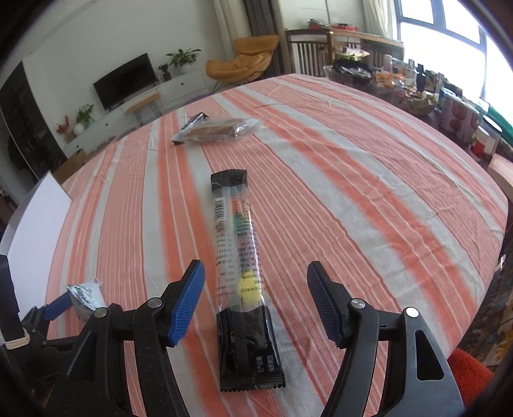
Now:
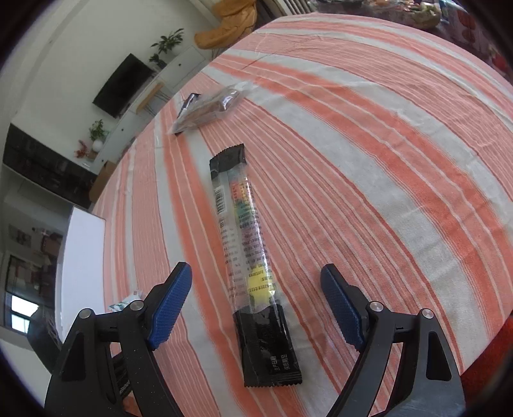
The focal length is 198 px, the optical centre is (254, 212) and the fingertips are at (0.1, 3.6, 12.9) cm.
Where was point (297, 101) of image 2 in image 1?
[300, 150]
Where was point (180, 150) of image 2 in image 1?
[177, 158]
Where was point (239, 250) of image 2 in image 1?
[234, 254]
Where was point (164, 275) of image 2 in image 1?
[136, 269]
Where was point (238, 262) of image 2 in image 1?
[232, 264]
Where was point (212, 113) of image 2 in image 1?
[220, 135]
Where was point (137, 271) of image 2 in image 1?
[99, 259]
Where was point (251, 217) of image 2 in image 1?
[250, 229]
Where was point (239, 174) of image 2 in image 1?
[241, 192]
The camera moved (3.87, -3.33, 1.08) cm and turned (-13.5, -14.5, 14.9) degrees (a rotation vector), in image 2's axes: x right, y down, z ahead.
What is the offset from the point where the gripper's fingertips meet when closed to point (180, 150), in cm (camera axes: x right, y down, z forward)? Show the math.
Same point in image 1: (177, 158)
Lens distortion: small
With the camera's turn undone = (177, 158) rotated by (13.5, 14.5, -14.9) degrees = (209, 126)
Shift in x = 209 - 180 = 29 px
Pixels from centre = 209 - 254 = -45 px
Depth = (focal length · move right - pixels from centre · move ahead) / shift = (198 · 3.87 - (-45) · 1.08) / 29 = (766.26 - (-48.6)) / 29 = 814.86 / 29 = 28.1 cm
Right of the camera ≈ -11.5 cm
Down from the camera ≈ -9.5 cm
Offset = (right, down, depth) - fingertips = (-11.5, -9.5, 28.1) - (0.1, 3.6, 12.9) = (-11.6, -13.1, 15.2) cm
Between the fingers? no
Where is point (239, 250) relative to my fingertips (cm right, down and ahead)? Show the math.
Same point in image 1: (234, 254)
Lens distortion: small
With the camera's turn undone = (234, 254) rotated by (13.5, 14.5, -14.9) degrees = (289, 204)
Shift in x = 289 - 239 = 50 px
Pixels from centre = 289 - 254 = 35 px
Depth = (focal length · move right - pixels from centre · move ahead) / shift = (198 · 3.87 - 35 · 1.08) / 50 = (766.26 - 37.8) / 50 = 728.46 / 50 = 14.6 cm
Right of the camera = (x - centre x) · depth / focal length = (239 - 254) · 14.6 / 198 = -1.1 cm
Down from the camera = (y - centre y) · depth / focal length = (250 - 212) · 14.6 / 198 = 2.8 cm
Offset = (right, down, depth) - fingertips = (-1.1, 2.8, 14.6) - (0.1, 3.6, 12.9) = (-1.2, -0.8, 1.7) cm
Between the fingers? no
